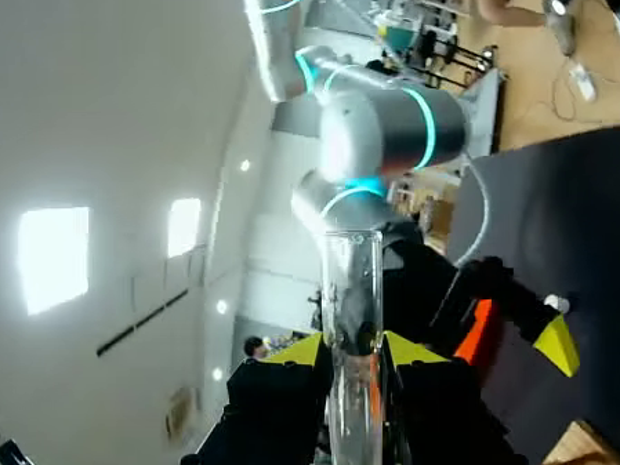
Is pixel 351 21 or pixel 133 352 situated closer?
pixel 133 352

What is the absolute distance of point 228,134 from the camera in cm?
373.8

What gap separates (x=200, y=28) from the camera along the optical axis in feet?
7.176

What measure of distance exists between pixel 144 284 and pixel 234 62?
2.756 meters

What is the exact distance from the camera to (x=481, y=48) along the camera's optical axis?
6.907 feet

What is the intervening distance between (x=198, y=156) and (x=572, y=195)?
132.74 inches

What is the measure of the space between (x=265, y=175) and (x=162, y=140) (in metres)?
2.999

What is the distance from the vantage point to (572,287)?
22.2cm

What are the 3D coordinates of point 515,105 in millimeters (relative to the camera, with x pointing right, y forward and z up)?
(1357, 1481, 868)

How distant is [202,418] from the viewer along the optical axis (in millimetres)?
4121

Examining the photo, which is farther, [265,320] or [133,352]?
[265,320]

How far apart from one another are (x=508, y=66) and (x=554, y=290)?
2.216 meters

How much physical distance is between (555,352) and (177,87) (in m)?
2.923

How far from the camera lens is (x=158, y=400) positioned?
9.157 feet

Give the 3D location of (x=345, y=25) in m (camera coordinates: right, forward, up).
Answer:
(0.565, 4.738, 4.108)

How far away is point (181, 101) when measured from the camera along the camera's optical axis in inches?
95.50

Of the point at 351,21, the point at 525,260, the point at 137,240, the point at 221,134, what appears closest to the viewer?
the point at 525,260

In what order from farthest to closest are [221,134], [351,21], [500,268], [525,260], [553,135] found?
[351,21] → [221,134] → [553,135] → [525,260] → [500,268]

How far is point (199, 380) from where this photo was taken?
410.4 cm

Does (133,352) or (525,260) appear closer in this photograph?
(525,260)

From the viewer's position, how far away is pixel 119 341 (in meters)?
2.096

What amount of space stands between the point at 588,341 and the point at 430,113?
299mm

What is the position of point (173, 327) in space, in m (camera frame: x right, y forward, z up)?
(-1.711, 3.205, -1.158)
